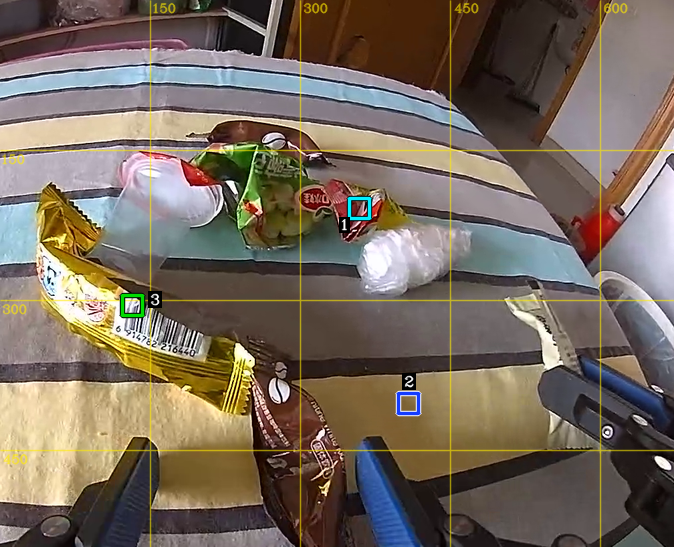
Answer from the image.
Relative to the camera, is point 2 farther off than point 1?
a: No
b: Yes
a

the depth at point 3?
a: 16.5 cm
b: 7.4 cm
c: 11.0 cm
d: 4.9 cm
c

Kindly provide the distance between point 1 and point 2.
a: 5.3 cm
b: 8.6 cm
b

